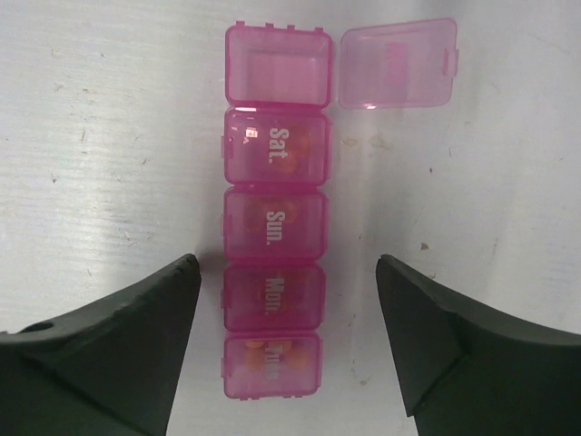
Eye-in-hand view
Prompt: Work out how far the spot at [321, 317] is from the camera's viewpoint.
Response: approx. 14.1 centimetres

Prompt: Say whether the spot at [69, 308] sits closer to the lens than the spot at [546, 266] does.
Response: yep

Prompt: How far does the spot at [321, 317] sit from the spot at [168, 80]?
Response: approx. 11.3 centimetres

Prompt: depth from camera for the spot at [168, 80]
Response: approx. 14.1 centimetres

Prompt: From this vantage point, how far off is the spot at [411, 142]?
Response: approx. 15.7 centimetres

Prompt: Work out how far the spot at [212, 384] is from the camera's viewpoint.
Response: approx. 16.1 centimetres

